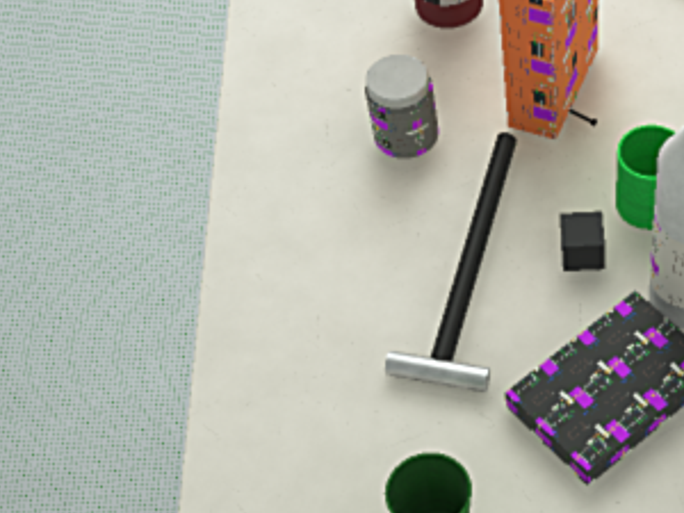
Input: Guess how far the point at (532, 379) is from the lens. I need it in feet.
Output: around 4.7 feet
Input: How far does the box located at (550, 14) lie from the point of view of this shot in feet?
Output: around 4.9 feet
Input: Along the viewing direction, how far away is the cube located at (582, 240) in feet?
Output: around 5.0 feet
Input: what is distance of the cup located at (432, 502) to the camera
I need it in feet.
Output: around 4.5 feet
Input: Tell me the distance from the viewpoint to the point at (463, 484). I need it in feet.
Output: around 4.3 feet
